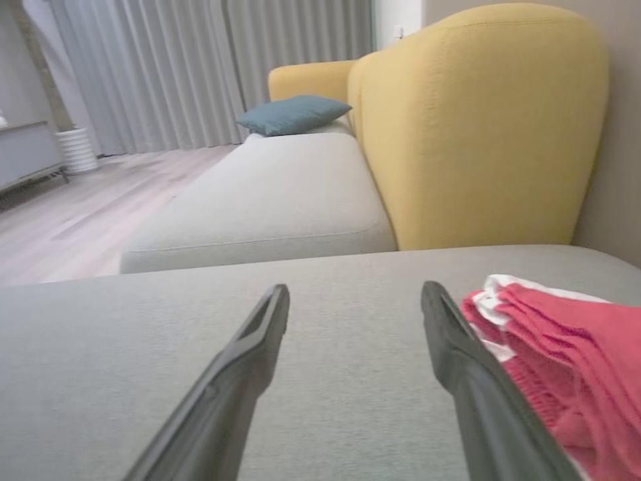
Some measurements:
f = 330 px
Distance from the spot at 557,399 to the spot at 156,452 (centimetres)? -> Estimated: 20.1 cm.
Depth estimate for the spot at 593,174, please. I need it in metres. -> 0.510 m.
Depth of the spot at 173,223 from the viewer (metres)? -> Its depth is about 0.710 m.
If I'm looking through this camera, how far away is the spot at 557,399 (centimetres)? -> Its depth is about 16.5 cm.
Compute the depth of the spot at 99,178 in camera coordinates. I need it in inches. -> Somewhere near 113.0 in.
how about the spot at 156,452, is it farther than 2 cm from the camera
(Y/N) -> Y
